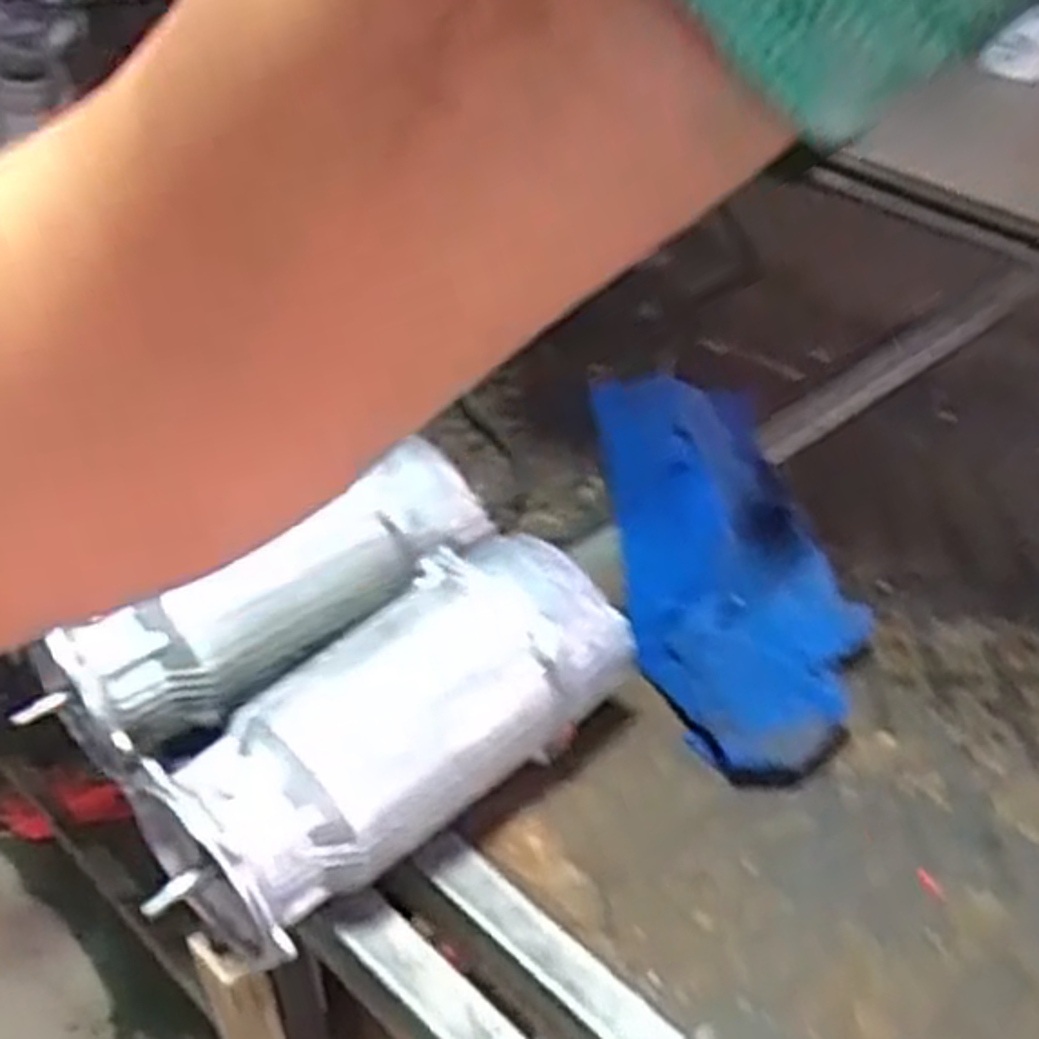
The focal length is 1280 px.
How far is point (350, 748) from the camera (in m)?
0.707
